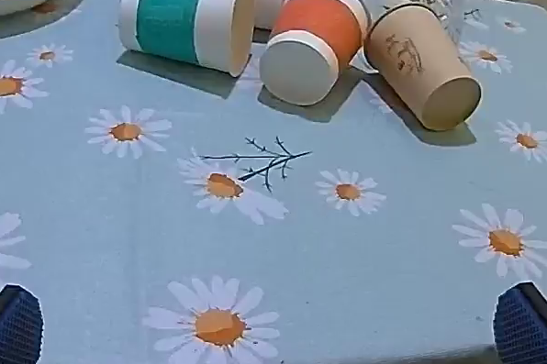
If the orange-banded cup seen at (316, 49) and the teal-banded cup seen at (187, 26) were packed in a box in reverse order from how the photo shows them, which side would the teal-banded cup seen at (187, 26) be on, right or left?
right

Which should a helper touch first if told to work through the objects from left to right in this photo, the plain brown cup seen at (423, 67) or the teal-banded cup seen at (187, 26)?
the teal-banded cup

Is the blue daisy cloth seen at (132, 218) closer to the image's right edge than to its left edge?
no

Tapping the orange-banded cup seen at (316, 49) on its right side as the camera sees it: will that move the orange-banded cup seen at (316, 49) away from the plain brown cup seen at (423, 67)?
yes

